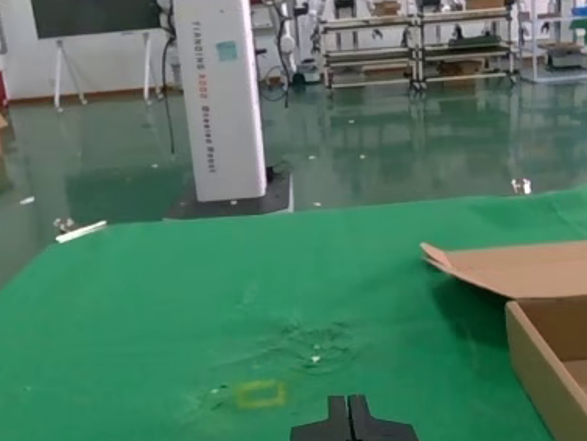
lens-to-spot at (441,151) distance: 12.5 ft
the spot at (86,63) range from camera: 21.2 ft
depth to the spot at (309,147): 13.6 ft
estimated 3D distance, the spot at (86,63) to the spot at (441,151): 14.1 ft
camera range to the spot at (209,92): 9.1 ft
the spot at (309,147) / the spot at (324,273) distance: 11.4 ft
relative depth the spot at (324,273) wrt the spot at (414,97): -14.8 ft
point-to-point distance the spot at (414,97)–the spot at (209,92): 9.5 ft
